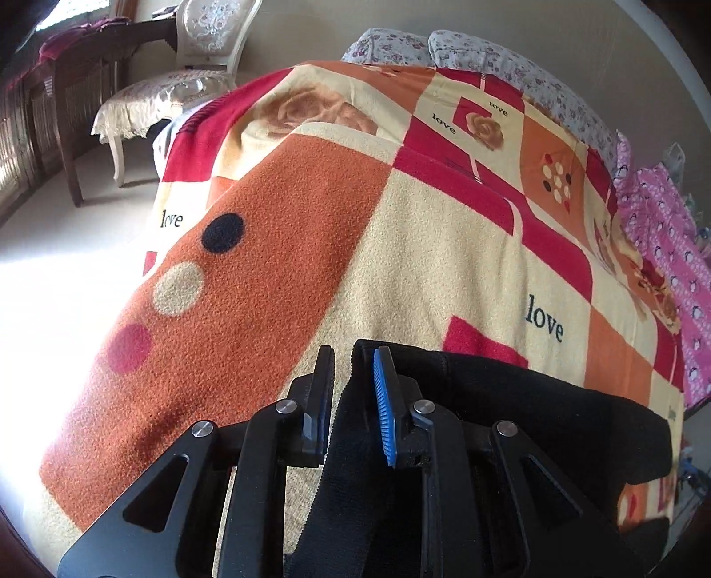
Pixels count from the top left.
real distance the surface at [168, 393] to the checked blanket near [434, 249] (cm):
20
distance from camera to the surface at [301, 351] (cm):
15
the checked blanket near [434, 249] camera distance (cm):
20
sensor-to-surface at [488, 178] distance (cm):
40
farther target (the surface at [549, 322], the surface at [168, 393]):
surface at [549, 322]
